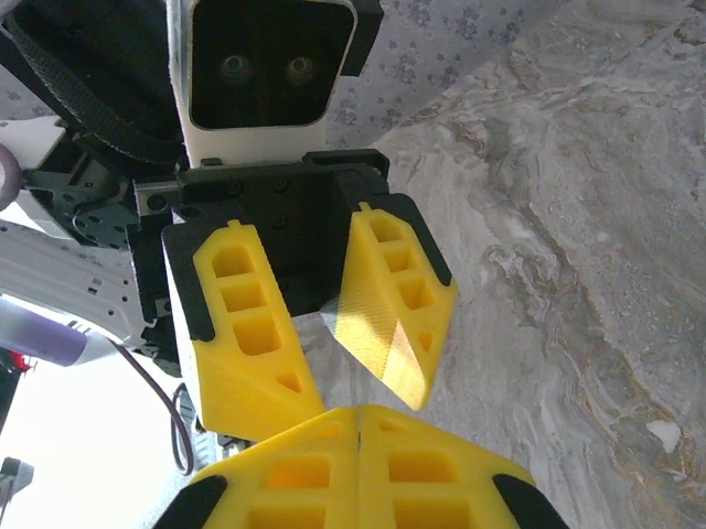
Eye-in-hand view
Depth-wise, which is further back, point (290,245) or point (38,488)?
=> Point (38,488)
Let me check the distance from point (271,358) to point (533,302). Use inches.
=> 14 inches
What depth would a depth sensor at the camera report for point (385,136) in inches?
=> 26 inches
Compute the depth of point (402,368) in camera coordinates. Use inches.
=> 5 inches
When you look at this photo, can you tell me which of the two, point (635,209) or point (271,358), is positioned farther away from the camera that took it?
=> Point (635,209)
